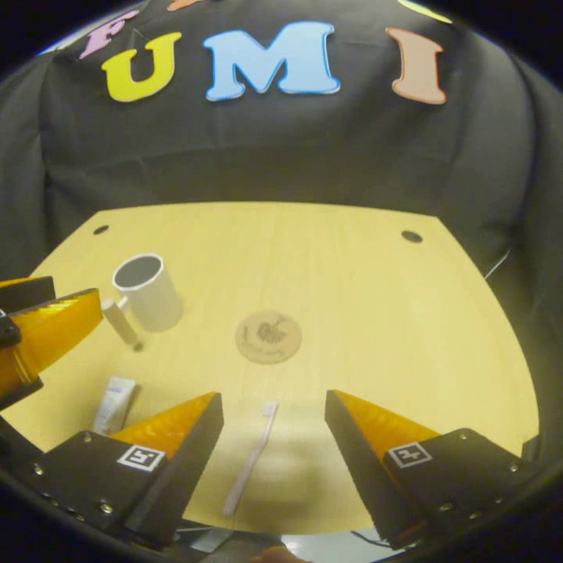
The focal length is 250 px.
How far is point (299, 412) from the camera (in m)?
0.25
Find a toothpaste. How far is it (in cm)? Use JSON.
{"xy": [109, 417], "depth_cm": 21.1}
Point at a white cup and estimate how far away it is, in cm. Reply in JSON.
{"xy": [134, 272], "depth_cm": 31.9}
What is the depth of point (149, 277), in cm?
33.5
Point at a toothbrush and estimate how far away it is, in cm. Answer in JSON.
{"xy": [270, 407], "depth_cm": 25.7}
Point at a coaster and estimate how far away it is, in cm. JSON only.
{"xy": [270, 335], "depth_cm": 33.8}
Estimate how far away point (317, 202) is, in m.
0.67
